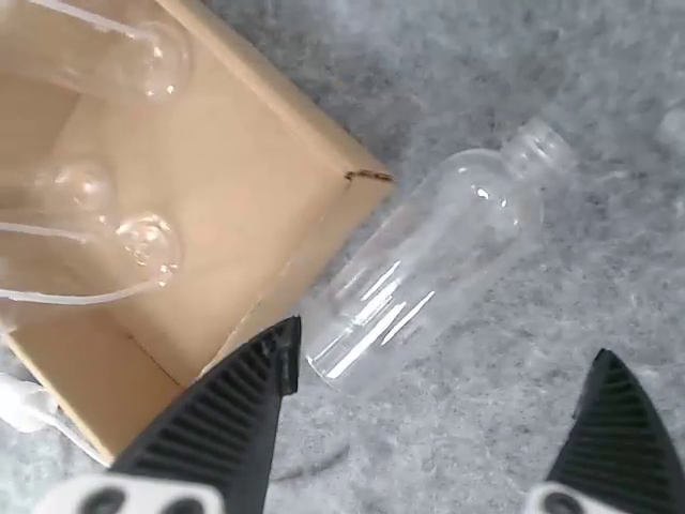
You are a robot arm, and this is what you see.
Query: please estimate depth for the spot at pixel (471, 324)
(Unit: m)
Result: 0.195 m
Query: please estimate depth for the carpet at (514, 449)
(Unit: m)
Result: 0.196 m
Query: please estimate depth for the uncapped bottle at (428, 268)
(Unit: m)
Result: 0.198 m
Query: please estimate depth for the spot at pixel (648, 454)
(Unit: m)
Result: 0.083 m
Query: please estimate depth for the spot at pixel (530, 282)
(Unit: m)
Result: 0.183 m
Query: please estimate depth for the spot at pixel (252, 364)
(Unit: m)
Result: 0.108 m
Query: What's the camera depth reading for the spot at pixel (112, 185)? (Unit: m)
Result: 0.247 m
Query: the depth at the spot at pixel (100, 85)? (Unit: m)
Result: 0.236 m
